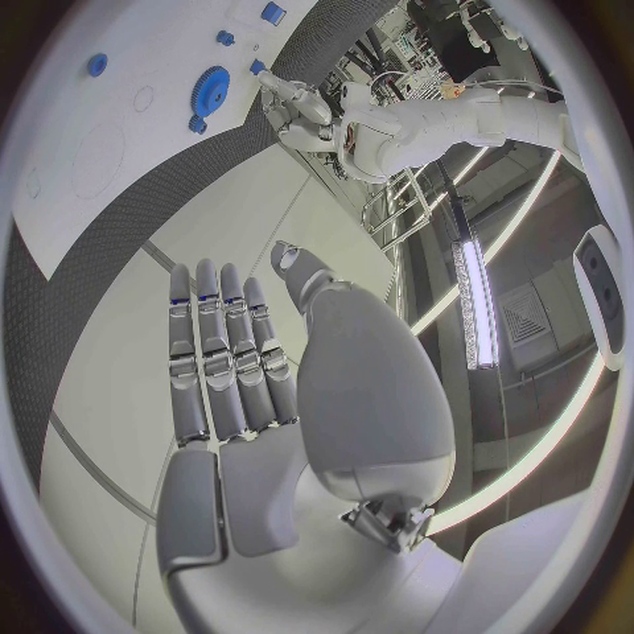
**Question:** What is the depth value of the point at (193, 225)?
**Answer:** ~1.02 meters

**Question:** What is the depth value of the point at (251, 251)?
**Answer:** ~1.16 meters

**Question:** What is the depth value of the point at (284, 201)?
**Answer:** ~1.24 meters

**Question:** What is the depth value of the point at (429, 255)?
**Answer:** ~2.26 meters

**Question:** What is the depth value of the point at (428, 332)?
**Answer:** ~2.13 meters

**Question:** What is the depth value of the point at (340, 225)?
**Answer:** ~1.40 meters

**Question:** Please tell me the depth of the point at (259, 171) as seen from the camera.
**Answer:** ~1.17 meters

**Question:** If I drew a straight line from the point at (429, 255) to the point at (340, 225), how long would it be?
**Answer:** ~1.76 meters

